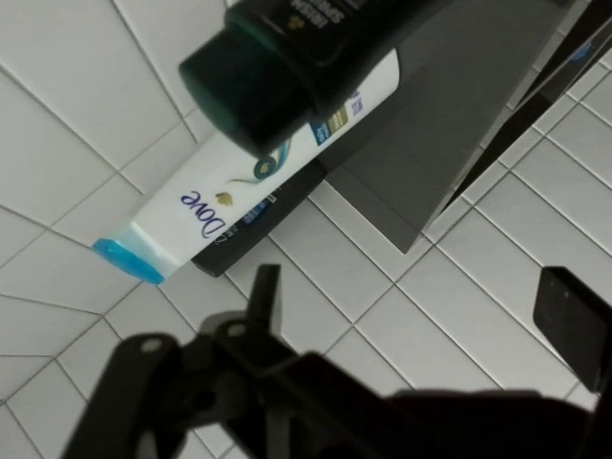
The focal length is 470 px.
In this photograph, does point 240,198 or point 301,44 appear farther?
point 240,198

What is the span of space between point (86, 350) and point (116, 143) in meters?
0.331

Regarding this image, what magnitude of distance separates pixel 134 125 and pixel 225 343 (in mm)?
339

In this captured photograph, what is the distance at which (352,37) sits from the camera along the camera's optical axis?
0.443ft

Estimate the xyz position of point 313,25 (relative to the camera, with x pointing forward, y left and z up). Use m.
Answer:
(0.134, -0.002, 0.058)

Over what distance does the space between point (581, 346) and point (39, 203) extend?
39.1 centimetres

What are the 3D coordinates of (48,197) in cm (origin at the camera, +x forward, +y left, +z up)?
(38.9, 20.9, 2.6)

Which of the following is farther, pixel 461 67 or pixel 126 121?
pixel 126 121

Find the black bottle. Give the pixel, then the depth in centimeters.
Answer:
(329, 44), 13.3 centimeters

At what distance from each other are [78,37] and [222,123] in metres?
0.220

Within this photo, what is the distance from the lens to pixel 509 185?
25.63 inches

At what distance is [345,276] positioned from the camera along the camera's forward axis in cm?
62.5

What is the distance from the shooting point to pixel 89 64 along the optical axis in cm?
32.3

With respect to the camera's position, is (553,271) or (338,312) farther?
(338,312)

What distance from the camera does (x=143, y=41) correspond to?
342 millimetres

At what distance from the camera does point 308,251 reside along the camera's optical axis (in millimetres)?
638

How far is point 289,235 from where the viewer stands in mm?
646

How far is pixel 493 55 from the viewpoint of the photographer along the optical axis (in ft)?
0.760
